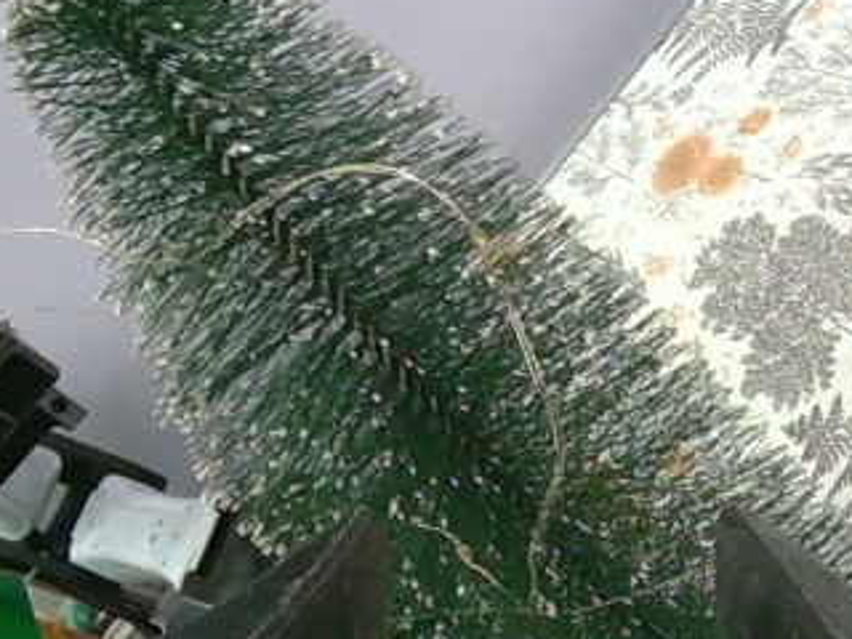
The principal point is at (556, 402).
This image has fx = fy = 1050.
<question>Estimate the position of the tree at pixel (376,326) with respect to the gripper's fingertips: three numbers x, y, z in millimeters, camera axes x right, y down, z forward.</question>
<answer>(-34, -35, 61)</answer>
